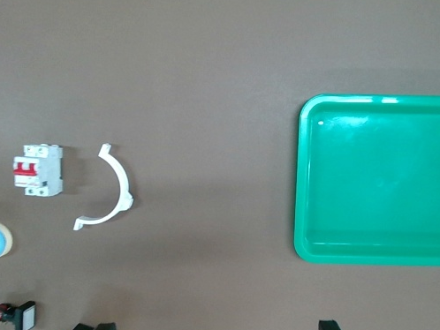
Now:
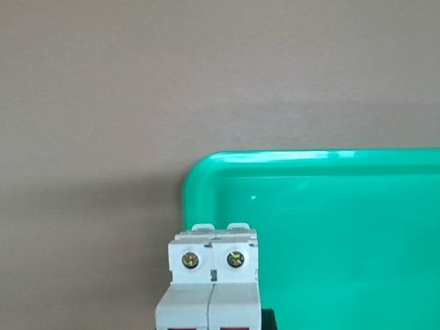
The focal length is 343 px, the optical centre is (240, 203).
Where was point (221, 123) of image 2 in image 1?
[319, 79]
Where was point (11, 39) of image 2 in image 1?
[207, 29]
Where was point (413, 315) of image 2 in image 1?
[429, 204]
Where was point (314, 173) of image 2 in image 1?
[373, 111]
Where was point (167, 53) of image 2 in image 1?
[292, 37]
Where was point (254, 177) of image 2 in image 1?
[336, 112]
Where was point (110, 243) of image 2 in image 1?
[250, 148]
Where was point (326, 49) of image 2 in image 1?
[385, 36]
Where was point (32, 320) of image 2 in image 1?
[202, 192]
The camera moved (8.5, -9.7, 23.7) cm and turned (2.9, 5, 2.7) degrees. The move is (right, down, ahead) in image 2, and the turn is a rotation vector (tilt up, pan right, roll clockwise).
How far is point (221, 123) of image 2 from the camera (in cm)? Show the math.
Same point in image 1: (319, 79)
Lens distortion: small
With the camera's turn undone = (319, 79) rotated by (-2.9, -5, -2.7) degrees = (282, 97)
Shift in x = 282 - 221 = 61 px
Pixels from centre = 282 - 240 = 42 px
Depth = (focal length · move right - pixels from centre · move ahead) / shift = (343 · 8.5 - 42 · 23.7) / 61 = (2915.5 - 995.4) / 61 = 1920.1 / 61 = 31.5 cm
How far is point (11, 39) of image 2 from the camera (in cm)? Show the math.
Same point in image 1: (207, 29)
Lens distortion: small
With the camera's turn undone = (207, 29) rotated by (-2.9, -5, -2.7) degrees = (170, 51)
Shift in x = 170 - 11 = 159 px
Pixels from centre = 170 - 240 = -70 px
Depth = (focal length · move right - pixels from centre · move ahead) / shift = (343 · 8.5 - (-70) · 23.7) / 159 = (2915.5 - (-1659)) / 159 = 4574.5 / 159 = 28.8 cm
